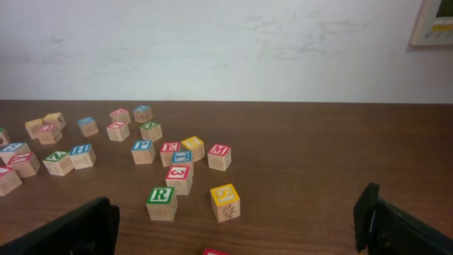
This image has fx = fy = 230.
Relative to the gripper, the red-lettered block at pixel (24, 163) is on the left.
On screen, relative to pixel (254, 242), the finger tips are higher.
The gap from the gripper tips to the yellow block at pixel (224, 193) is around 20.6 centimetres.
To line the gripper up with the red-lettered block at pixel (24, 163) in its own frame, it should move 33.6 centimetres to the left and 14.2 centimetres down.
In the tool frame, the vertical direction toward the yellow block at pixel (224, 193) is down.
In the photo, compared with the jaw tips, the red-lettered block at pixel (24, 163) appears higher.
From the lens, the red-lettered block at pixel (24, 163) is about 38.0 centimetres away.
